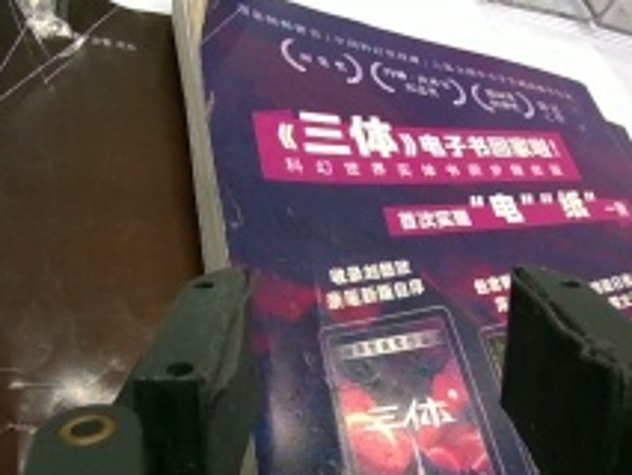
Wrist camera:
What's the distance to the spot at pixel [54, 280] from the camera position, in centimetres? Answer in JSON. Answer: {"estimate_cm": 14.9}
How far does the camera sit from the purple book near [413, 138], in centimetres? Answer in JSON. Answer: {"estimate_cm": 21.0}
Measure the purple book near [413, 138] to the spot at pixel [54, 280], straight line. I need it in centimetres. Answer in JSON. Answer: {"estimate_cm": 11.8}
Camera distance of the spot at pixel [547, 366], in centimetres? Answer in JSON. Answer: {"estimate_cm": 8.7}
